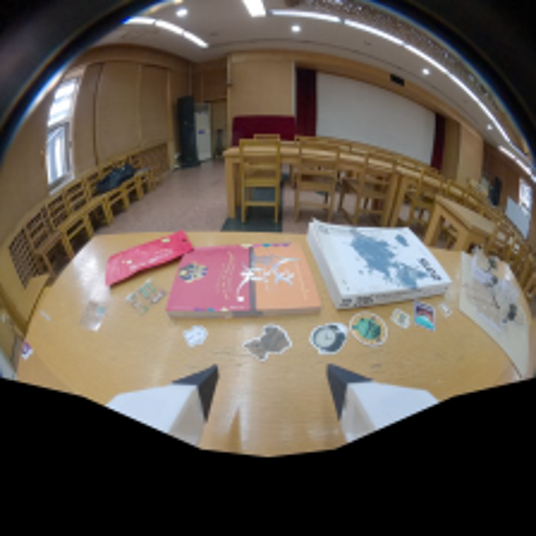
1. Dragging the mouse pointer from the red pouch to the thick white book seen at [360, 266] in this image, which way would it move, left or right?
right
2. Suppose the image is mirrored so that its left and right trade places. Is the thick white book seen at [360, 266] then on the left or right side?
left
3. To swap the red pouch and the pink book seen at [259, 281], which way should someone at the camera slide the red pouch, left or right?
right
